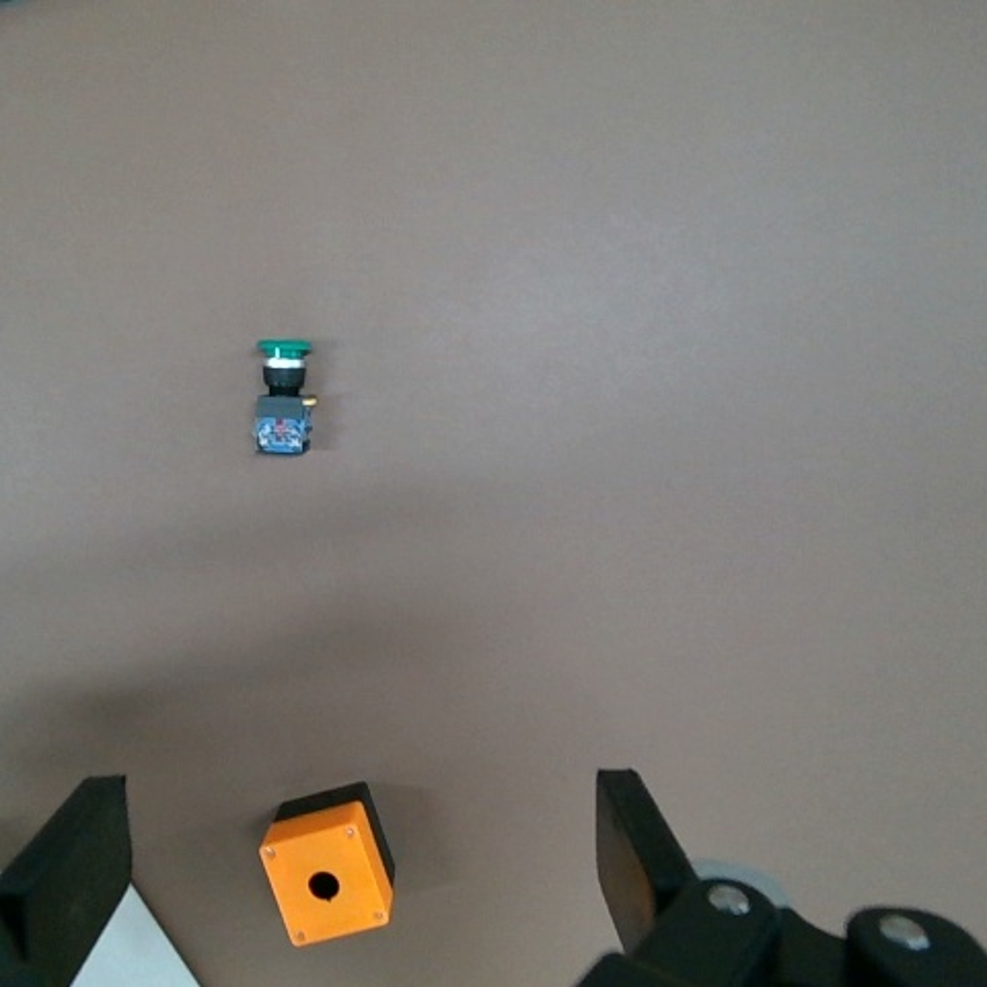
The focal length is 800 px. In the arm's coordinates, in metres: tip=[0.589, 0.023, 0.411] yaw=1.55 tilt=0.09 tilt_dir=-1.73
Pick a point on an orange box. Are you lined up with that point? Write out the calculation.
Orange box: at (325, 858)
Going straight down, the gripper lands at: (449, 518)
Gap right in the image ≈ -0.085 m
Gap up in the image ≈ -0.231 m
Image right, in the arm's axes = (cos(yaw), sin(yaw)) = (cos(1.55), sin(1.55)) = (0.021, 1.000)
Image up, in the arm's axes = (-sin(yaw), cos(yaw)) = (-1.000, 0.021)
Move = gap right · image right + gap up · image up = -0.085 · (0.021, 1.000) + (-0.231) · (-1.000, 0.021) = (0.229, -0.090) m
Target = tip + move = (0.589, 0.023) + (0.229, -0.090) = (0.818, -0.067) m
Length of the move = √(0.229² + (-0.090)²) = 0.246 m
Lined up (within 0.02 m)? 0.246 ≥ 0.02, so no
